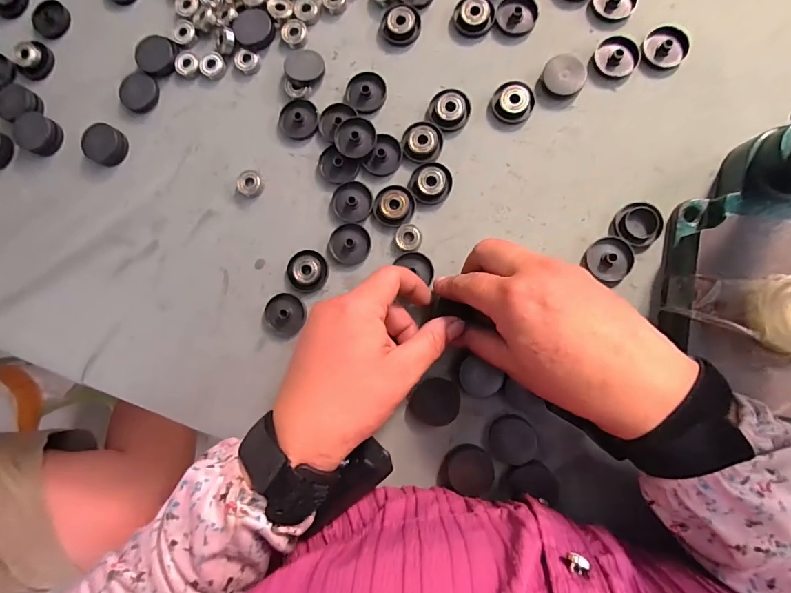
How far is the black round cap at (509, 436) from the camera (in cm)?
30.3
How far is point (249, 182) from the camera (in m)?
0.33
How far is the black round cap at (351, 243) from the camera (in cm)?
32.6
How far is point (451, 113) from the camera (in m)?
0.32
